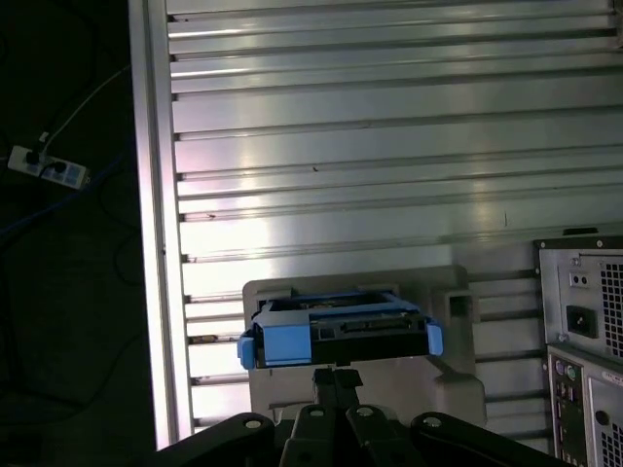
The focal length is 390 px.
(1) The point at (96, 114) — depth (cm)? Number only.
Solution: 120.8
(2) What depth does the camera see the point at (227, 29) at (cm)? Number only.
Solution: 38.4
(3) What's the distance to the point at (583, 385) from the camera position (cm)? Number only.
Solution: 32.1
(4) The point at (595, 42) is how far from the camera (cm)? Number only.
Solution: 39.0
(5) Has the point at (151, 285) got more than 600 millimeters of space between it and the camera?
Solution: No
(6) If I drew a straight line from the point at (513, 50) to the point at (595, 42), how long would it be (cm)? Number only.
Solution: 8.5
